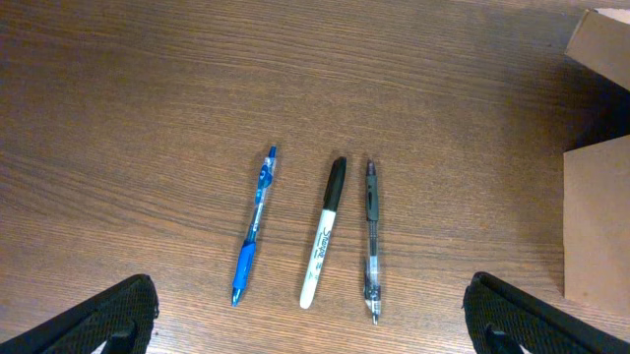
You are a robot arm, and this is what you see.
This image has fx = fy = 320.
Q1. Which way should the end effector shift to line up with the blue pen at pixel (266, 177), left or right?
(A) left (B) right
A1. A

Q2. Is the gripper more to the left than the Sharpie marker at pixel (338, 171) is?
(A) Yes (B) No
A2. A

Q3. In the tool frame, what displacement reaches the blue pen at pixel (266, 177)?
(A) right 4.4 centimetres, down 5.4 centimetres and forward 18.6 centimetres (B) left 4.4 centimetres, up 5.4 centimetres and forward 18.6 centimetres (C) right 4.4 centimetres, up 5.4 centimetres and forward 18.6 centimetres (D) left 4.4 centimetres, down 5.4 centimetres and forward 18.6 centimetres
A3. D

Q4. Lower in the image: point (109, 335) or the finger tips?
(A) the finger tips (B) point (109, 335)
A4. B

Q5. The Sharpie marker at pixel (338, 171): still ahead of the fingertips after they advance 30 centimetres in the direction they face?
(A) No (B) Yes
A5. A

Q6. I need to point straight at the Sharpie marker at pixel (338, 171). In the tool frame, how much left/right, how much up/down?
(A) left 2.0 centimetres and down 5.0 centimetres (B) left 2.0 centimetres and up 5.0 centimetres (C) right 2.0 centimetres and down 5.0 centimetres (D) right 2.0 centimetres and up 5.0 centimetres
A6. C

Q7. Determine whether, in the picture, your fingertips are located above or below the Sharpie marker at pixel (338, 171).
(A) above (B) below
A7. B

